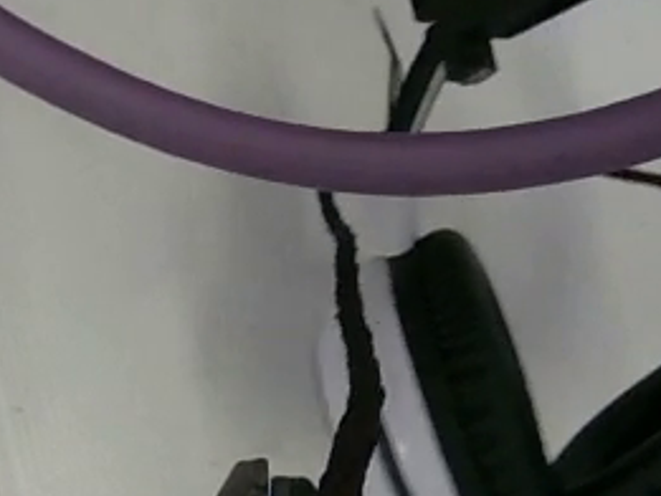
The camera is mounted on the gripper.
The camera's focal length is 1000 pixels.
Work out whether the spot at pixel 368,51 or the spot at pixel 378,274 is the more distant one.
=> The spot at pixel 368,51
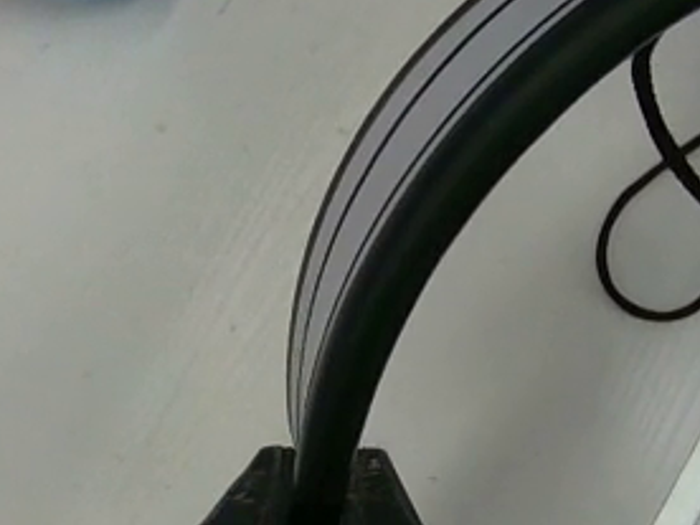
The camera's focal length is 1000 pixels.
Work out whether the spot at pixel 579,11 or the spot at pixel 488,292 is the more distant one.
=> The spot at pixel 488,292
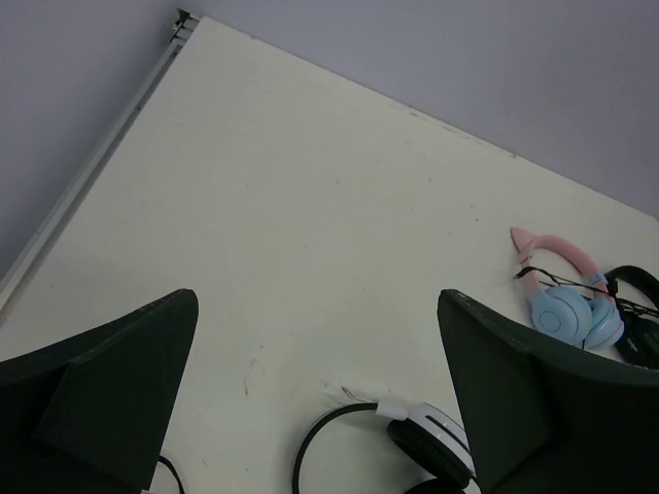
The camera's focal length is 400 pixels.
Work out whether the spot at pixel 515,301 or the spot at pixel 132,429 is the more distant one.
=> The spot at pixel 515,301
